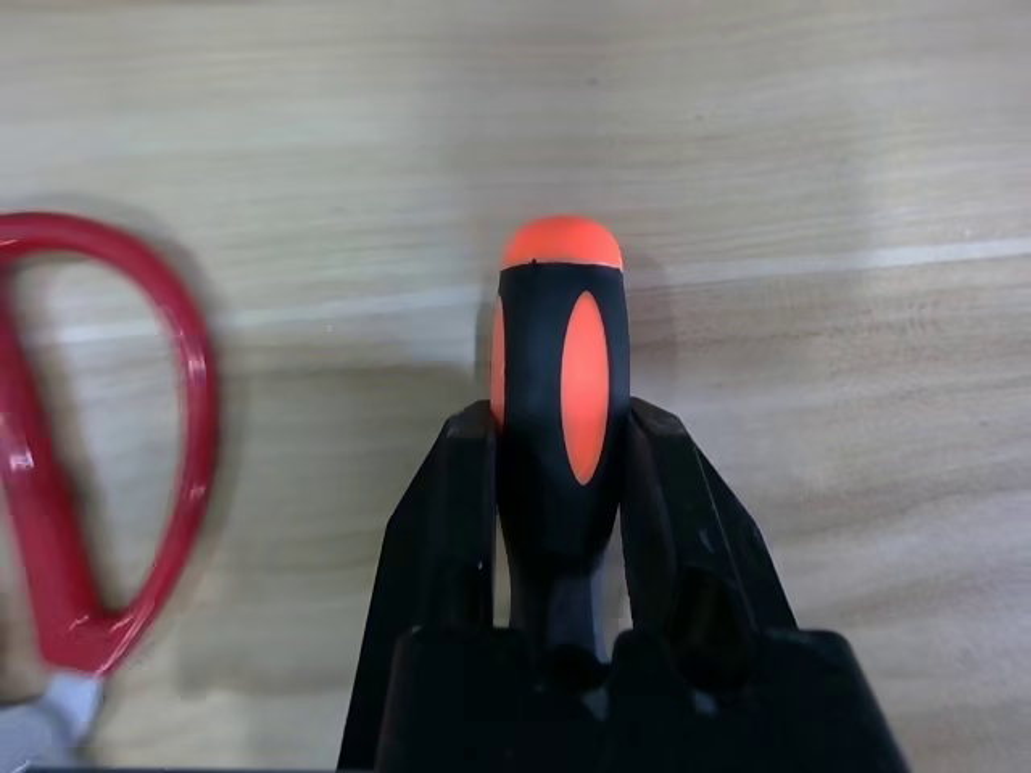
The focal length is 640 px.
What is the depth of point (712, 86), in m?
0.142
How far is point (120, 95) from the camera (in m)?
0.129
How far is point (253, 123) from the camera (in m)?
0.131
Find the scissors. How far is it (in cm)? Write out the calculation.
Pixel: (84, 636)
Edges: (109, 227), (109, 673)
Size in the image = 673 - 227 = 446 px
Actual size ≈ 8.4 cm
Depth = focal length × actual size / size in the image = 640 × 8.4 / 446 = 12.1 cm
